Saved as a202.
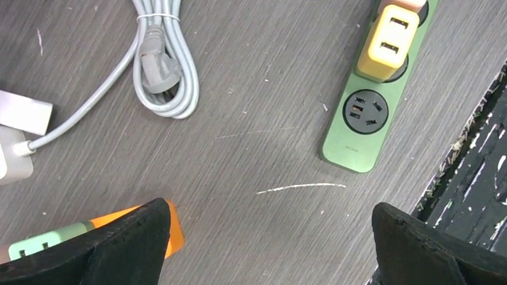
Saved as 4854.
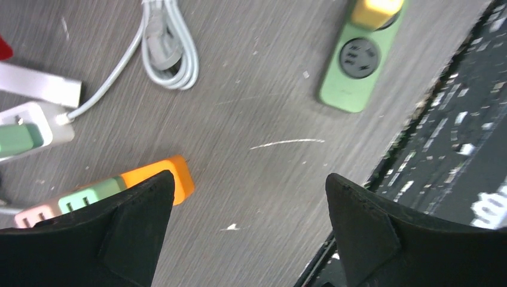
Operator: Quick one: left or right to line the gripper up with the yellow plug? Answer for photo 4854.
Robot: right
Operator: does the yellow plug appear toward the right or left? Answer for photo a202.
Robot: right
